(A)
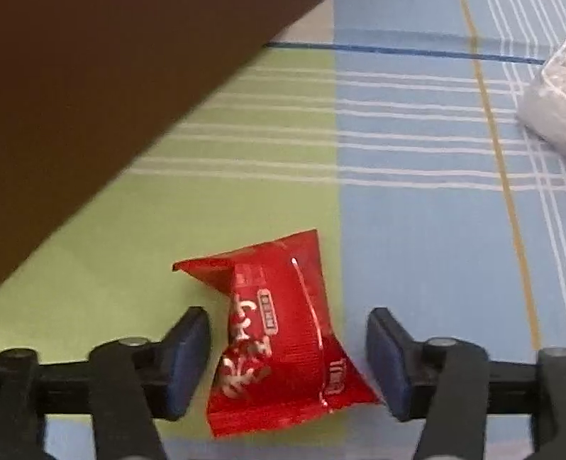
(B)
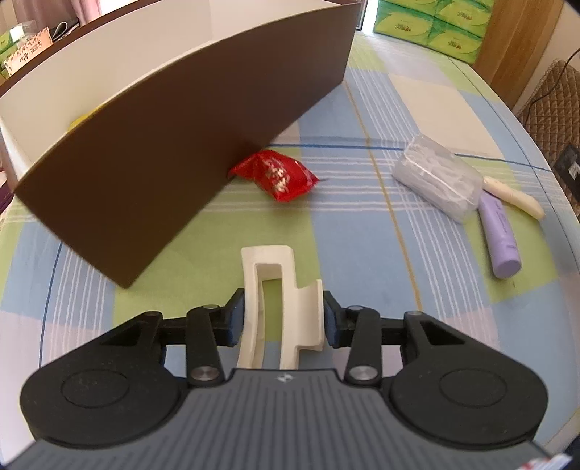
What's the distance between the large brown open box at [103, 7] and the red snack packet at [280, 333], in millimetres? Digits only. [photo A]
105
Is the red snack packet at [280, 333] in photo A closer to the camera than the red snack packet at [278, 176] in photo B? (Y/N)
Y
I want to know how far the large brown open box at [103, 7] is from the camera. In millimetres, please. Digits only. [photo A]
139
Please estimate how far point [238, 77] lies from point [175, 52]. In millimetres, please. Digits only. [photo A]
48
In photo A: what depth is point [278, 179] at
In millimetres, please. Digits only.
201
